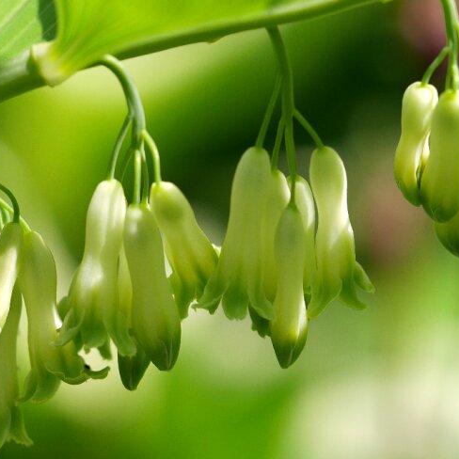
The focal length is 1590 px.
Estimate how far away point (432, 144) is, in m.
0.166
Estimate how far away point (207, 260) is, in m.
0.174
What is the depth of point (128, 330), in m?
0.168
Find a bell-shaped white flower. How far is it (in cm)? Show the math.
Pixel: (100, 276)
Opposite edges: (90, 348), (107, 181)
Apparent size = √((107 − 90)² + (348 − 181)²) = 168 px
Physical size ≈ 1.8 cm
Depth = focal length × physical size / apparent size = 1590 × 1.8 / 168 = 17.0 cm
